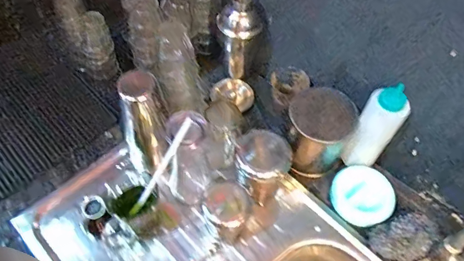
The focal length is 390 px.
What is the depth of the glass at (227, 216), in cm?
63.5
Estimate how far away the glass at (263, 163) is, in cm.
64.9
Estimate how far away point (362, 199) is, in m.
0.666
